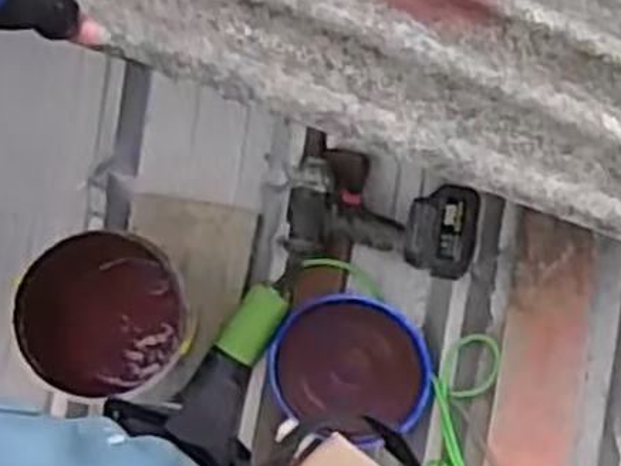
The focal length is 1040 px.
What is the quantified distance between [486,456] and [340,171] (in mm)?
456

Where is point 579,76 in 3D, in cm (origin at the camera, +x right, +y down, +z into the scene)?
(23.6, -13.8, 89.9)

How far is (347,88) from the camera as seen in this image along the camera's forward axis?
2.744ft

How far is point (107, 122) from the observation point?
61.57 inches

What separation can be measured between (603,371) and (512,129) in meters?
0.691

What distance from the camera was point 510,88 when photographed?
2.818 feet

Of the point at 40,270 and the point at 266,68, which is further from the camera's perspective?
the point at 40,270

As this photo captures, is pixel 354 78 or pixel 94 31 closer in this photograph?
pixel 94 31

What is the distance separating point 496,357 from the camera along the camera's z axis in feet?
4.488

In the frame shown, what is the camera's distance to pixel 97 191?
60.76 inches

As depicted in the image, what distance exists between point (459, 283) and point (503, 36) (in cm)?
59.6

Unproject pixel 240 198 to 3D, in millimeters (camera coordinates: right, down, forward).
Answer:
(-98, -50, 1527)

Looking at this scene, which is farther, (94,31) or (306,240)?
(306,240)

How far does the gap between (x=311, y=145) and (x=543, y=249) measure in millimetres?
347

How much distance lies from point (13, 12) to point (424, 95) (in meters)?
0.319

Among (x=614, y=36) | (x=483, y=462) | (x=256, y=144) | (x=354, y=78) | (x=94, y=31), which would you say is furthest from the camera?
(x=256, y=144)

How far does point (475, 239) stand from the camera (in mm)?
1421

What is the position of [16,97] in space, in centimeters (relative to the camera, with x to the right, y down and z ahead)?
(-41.8, -19.4, 156.7)

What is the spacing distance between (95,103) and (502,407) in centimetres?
72.8

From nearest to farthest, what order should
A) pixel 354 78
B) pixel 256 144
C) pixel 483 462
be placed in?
1. pixel 354 78
2. pixel 483 462
3. pixel 256 144

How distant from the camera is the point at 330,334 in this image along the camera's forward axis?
4.570ft

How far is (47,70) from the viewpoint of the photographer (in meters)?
1.553

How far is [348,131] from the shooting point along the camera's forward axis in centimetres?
81.0
